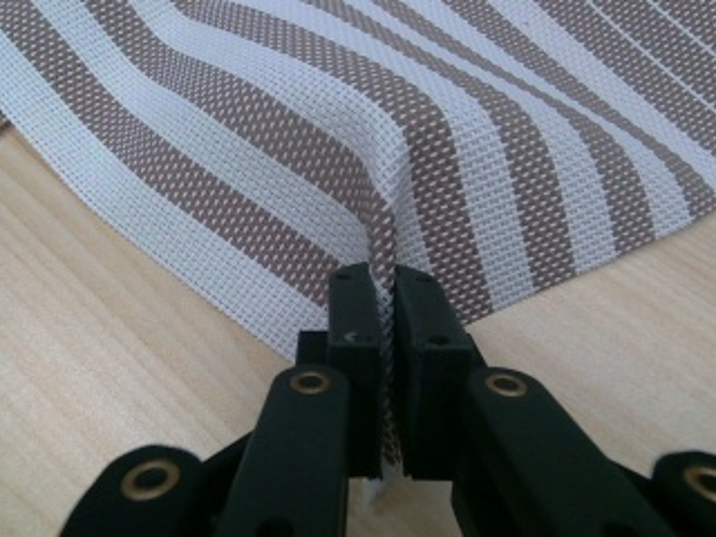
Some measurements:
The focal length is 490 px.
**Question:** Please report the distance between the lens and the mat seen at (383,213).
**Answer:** roughly 9.3 cm

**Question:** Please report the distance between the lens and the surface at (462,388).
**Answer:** roughly 7.1 cm

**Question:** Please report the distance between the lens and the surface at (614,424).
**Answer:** roughly 11.1 cm

